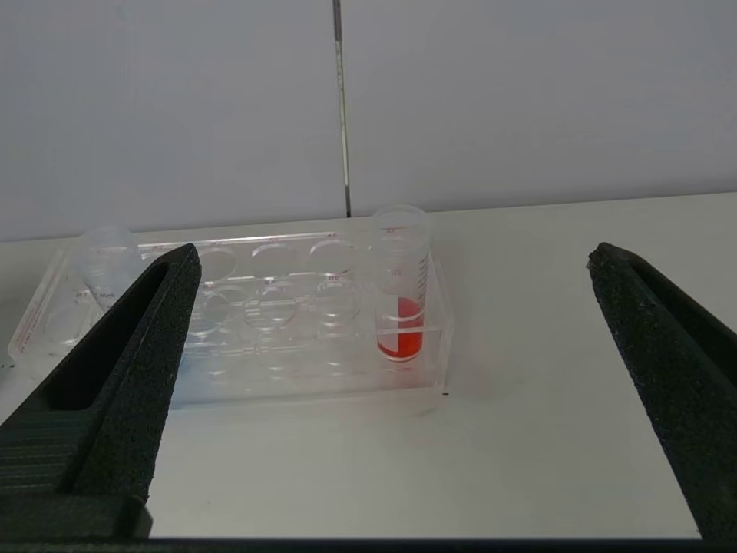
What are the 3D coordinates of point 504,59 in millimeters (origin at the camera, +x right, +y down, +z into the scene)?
(99, -159, 363)

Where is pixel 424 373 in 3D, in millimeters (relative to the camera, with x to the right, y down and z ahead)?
(38, 66, 336)

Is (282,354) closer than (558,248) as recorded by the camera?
Yes

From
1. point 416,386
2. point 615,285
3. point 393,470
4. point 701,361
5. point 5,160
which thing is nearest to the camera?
point 701,361

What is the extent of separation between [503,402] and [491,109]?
22.5 centimetres

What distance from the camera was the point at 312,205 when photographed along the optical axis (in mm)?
443

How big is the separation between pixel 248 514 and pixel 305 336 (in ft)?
0.36

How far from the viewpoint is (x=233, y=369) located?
329mm

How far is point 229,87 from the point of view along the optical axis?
354 millimetres

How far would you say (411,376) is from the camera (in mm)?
338

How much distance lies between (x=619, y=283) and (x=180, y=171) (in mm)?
374

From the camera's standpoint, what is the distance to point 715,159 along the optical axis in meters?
0.46

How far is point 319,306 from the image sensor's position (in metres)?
0.34

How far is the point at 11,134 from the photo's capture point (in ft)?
1.19

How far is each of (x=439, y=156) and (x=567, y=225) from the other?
0.447ft

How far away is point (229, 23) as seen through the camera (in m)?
0.32

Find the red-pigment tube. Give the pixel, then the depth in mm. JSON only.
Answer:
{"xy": [400, 291], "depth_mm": 272}

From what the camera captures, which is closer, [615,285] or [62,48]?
[615,285]
